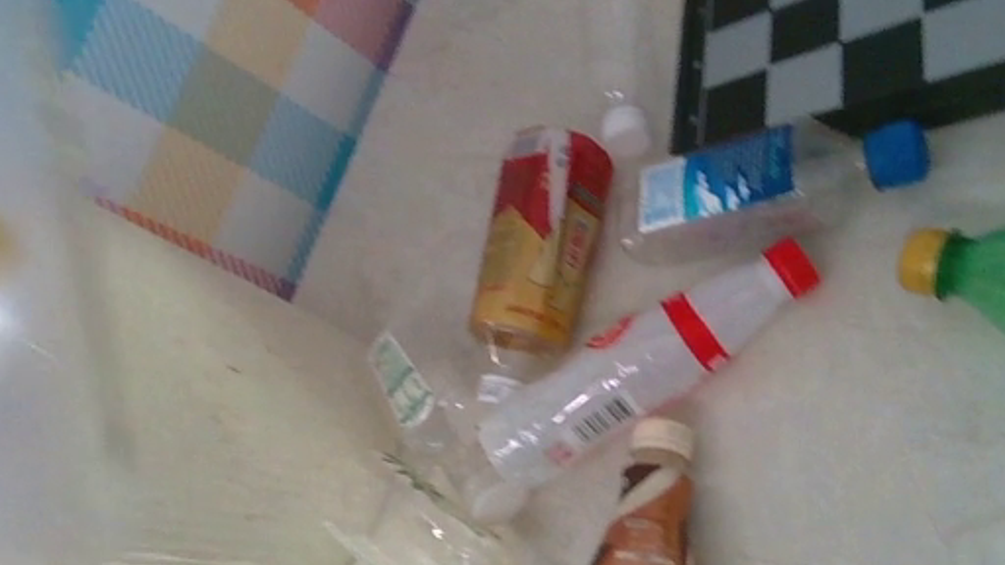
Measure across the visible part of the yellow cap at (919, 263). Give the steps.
Actual span ≈ 2.8 cm
Edge pixels: (913, 290), (929, 227)
Span in pixels = √((929 − 913)² + (290 − 227)²) = 65 px
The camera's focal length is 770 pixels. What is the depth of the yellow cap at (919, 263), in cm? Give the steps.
Depth = focal length × actual span ÷ span in pixels = 770 × 2.8 ÷ 65 = 33.2 cm
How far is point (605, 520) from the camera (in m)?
0.45
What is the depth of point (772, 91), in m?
0.42
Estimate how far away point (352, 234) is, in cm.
74.5
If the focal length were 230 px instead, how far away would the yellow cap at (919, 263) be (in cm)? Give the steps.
Depth = focal length × actual span ÷ span in pixels = 230 × 2.8 ÷ 65 = 9.9 cm
